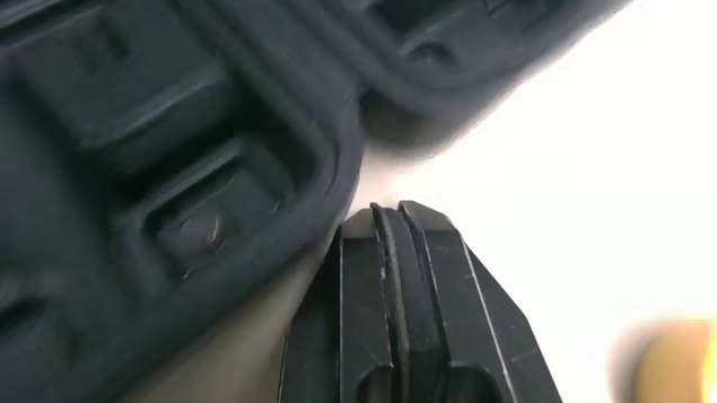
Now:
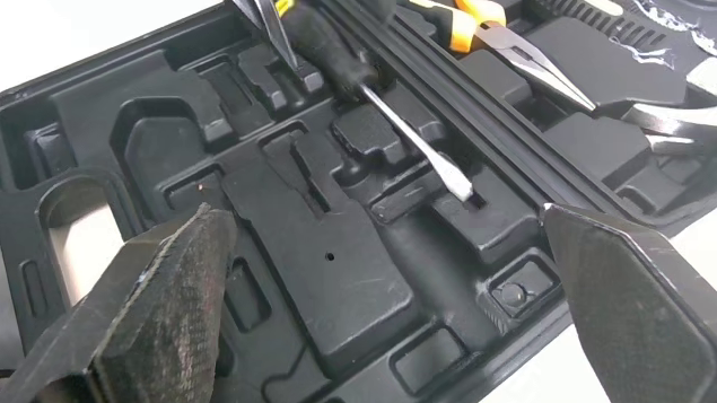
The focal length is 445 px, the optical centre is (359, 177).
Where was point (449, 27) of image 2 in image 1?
out of view
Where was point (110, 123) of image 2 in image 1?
out of view
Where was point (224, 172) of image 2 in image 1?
out of view
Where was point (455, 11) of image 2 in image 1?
out of view
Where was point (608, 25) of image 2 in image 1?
out of view
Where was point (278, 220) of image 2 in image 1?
out of view
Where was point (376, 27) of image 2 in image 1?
out of view
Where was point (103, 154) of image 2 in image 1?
out of view
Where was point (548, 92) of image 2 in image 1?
out of view
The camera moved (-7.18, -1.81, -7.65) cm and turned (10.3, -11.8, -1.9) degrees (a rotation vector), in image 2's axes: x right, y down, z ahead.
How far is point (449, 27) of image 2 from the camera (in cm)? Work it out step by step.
In image 1: out of view, so can't triangulate
Depth by eye: about 22.4 cm
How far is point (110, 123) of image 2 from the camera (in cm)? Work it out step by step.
In image 1: out of view, so can't triangulate
Depth by eye: about 20.4 cm
